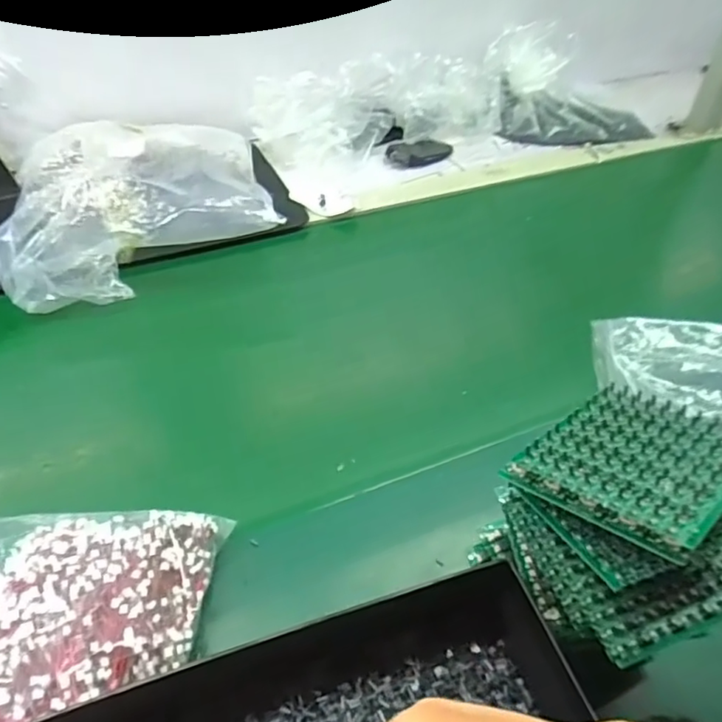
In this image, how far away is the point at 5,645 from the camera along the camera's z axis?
295mm

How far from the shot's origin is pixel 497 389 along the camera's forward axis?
0.83m

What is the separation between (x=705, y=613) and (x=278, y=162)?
2.567 feet

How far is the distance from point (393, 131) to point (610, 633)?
816 millimetres

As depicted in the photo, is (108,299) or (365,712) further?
(108,299)

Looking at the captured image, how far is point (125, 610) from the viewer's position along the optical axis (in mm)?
317

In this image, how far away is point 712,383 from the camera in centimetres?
44.2

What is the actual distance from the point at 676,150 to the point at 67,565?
1.03m

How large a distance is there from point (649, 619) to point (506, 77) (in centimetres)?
93.4

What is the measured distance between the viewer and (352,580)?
0.41 metres

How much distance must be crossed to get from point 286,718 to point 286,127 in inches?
29.45

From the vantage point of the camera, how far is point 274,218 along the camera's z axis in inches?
22.70

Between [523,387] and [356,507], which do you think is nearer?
[356,507]

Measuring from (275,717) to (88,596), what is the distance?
12.2 centimetres

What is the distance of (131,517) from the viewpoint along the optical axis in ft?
1.16

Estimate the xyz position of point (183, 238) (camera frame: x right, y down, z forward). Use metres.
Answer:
(-0.184, -0.126, 0.579)

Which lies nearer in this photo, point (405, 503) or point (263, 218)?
point (405, 503)

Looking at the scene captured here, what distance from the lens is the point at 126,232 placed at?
56.0cm

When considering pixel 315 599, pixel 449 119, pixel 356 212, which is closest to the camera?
pixel 315 599

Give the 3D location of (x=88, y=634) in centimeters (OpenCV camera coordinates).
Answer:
(-14.6, 14.7, 30.1)

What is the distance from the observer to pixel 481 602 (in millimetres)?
316

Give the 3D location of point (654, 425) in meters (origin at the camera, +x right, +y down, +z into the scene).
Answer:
(0.145, 0.032, 0.277)

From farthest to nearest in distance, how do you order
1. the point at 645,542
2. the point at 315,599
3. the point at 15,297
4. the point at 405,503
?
1. the point at 15,297
2. the point at 405,503
3. the point at 315,599
4. the point at 645,542
